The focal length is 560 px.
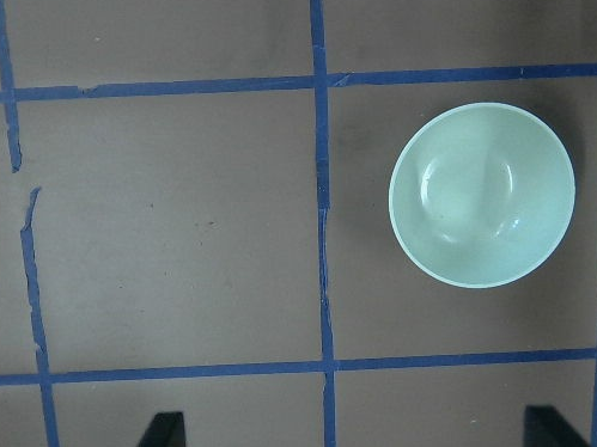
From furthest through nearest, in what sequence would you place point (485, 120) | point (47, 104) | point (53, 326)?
point (53, 326)
point (47, 104)
point (485, 120)

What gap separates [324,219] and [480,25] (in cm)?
19.4

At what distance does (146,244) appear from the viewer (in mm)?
463

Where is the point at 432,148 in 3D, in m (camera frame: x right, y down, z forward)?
(0.106, -0.059, 0.437)

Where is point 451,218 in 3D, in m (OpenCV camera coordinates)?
(0.125, -0.004, 0.453)

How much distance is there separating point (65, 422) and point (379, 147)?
36.3cm

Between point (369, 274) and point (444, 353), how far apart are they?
98mm

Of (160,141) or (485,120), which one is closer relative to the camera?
(485,120)

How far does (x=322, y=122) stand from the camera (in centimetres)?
44.3

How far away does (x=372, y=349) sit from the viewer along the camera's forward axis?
0.48 metres

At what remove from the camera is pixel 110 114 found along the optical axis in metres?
0.44

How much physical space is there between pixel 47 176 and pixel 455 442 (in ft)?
1.37

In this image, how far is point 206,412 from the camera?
0.49 meters

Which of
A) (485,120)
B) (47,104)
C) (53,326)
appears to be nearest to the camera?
(485,120)

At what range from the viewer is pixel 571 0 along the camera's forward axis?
0.42m

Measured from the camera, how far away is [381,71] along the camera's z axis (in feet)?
1.43

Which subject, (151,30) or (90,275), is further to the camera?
(90,275)

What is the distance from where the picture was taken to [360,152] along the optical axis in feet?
1.47

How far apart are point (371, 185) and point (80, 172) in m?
0.23

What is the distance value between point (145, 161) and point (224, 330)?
0.16 metres

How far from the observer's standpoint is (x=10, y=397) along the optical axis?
49.0 centimetres

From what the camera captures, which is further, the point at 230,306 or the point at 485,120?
the point at 230,306

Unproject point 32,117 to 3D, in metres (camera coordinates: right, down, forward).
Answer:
(-0.210, -0.084, 0.444)
